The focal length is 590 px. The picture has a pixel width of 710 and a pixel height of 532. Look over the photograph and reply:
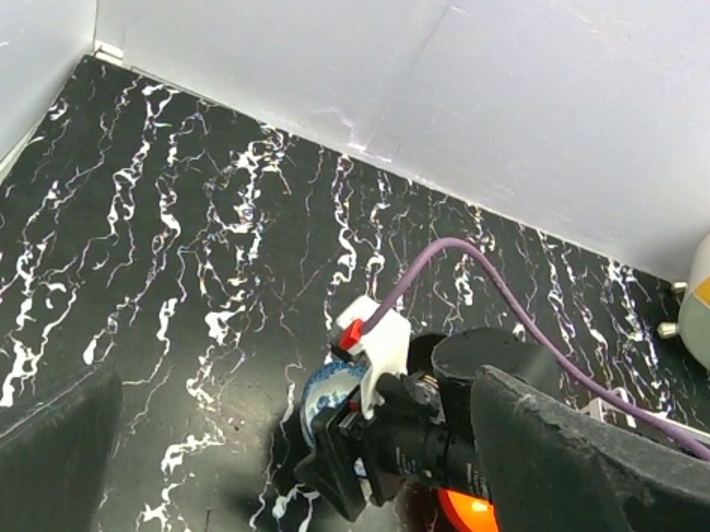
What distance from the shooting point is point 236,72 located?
2.613 ft

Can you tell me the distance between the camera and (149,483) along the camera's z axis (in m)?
0.479

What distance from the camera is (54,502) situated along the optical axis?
10.4 centimetres

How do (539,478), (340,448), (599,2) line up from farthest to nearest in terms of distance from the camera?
(599,2) → (340,448) → (539,478)

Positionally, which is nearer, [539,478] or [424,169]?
[539,478]

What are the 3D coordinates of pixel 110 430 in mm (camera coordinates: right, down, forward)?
(-59, 40, 136)

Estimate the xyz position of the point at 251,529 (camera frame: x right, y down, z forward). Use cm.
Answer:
(-8.9, 22.9, 49.2)

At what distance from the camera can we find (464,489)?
393mm

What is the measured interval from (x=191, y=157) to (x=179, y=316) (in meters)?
0.235

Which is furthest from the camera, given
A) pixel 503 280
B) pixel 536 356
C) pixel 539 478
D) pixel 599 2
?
pixel 503 280

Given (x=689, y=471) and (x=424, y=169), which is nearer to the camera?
(x=689, y=471)

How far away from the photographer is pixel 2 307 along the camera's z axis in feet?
1.679

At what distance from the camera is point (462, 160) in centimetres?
87.7

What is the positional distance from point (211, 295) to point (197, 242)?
0.230ft

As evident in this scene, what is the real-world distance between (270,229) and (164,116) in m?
0.208

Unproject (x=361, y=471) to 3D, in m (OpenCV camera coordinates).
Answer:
(0.005, 0.157, 0.444)

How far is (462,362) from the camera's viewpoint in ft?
1.231

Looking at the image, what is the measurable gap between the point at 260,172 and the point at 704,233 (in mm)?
684

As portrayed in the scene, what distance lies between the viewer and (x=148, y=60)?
2.580ft

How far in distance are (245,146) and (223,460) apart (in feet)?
1.395

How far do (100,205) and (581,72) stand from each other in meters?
0.607

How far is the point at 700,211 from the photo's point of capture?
92.2 centimetres
